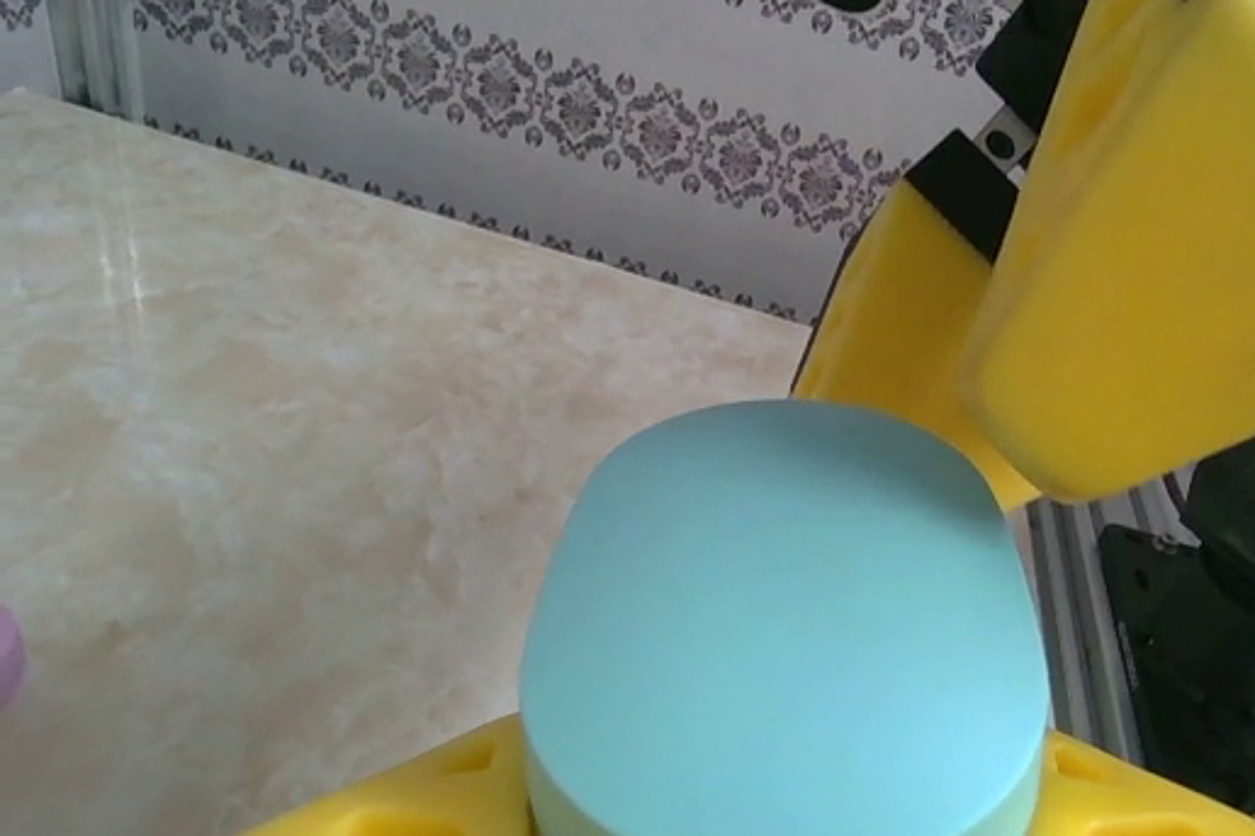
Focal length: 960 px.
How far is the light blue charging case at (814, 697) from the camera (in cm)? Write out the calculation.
Real span ≈ 3.6 cm
Edge pixels: (524, 670), (1045, 719)
Span in pixels = sqrt((1045 - 524)^2 + (719 - 670)^2) = 523 px
Distance = focal length * real span / span in pixels = 960 * 3.6 / 523 = 6.6 cm
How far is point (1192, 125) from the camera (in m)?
0.067
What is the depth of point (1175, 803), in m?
0.072
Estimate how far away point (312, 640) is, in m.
0.354
